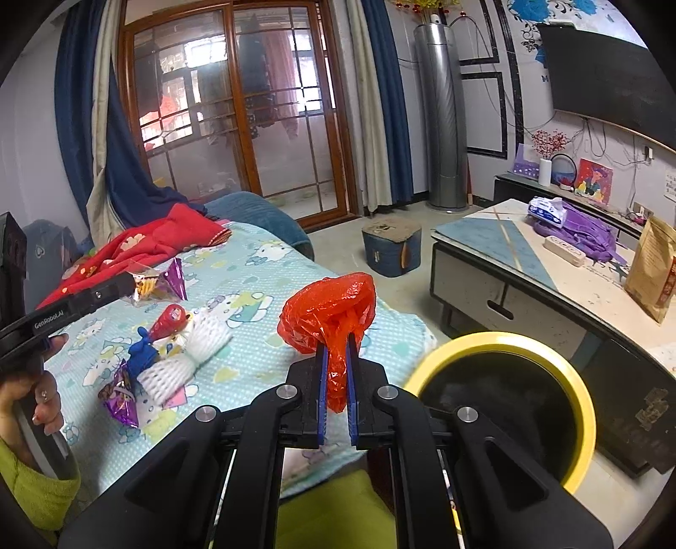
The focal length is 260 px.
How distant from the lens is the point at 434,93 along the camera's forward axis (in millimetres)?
1677

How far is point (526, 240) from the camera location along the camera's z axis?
2.314ft

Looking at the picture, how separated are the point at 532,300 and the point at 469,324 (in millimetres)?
325

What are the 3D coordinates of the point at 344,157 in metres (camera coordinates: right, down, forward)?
(0.075, -1.039, 2.084)

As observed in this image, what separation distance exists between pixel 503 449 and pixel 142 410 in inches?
13.02

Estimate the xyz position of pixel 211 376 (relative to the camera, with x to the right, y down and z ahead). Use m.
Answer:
(-0.141, 0.112, 0.256)

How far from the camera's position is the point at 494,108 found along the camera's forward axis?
5.105 ft

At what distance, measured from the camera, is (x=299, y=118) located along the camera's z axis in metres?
1.799

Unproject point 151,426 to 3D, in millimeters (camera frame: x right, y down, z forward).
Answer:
(-197, 160, 190)

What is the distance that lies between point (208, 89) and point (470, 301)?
6.816ft

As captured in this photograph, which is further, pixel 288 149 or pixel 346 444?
pixel 288 149

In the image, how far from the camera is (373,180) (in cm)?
201.3

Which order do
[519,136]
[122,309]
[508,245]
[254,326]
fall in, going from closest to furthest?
[254,326] < [122,309] < [508,245] < [519,136]

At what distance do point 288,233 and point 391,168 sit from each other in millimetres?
1393

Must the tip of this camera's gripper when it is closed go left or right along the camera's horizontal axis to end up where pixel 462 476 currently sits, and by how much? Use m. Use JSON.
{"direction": "right", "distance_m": 0.031}

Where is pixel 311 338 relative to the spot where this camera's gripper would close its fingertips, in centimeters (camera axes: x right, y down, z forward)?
(-1.3, -0.6, -0.1)

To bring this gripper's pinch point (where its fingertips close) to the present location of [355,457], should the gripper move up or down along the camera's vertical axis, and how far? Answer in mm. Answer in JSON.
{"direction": "down", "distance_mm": 150}

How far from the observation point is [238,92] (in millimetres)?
1432

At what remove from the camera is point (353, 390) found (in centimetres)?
7.9

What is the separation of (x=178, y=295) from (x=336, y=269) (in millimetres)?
1392

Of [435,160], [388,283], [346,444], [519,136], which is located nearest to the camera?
[346,444]

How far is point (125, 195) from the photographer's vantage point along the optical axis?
3.548 feet

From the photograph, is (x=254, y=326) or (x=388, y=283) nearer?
(x=254, y=326)

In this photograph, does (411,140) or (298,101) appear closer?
(298,101)

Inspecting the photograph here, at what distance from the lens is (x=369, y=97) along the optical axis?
5.403 ft

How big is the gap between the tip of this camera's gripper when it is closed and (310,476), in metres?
0.175

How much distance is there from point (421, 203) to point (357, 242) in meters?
1.009
